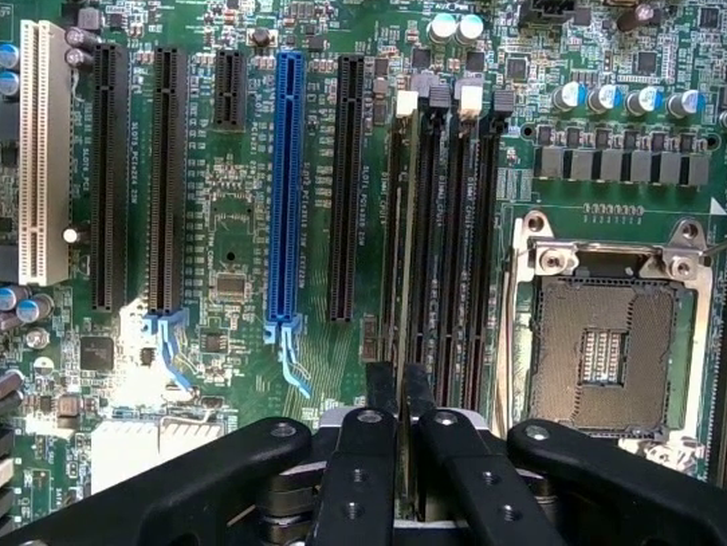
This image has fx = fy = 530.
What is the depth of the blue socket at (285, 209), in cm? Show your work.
True size ≈ 9.2 cm
Opposite edges: (281, 326), (291, 50)
Size in the image = √((291 − 281)² + (326 − 50)²) = 276 px
Distance from the camera = focal length × true size / size in the image = 530 × 9.2 / 276 = 17.7 cm
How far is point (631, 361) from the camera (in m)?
0.19
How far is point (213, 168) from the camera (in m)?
0.18
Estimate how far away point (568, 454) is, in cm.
9.5
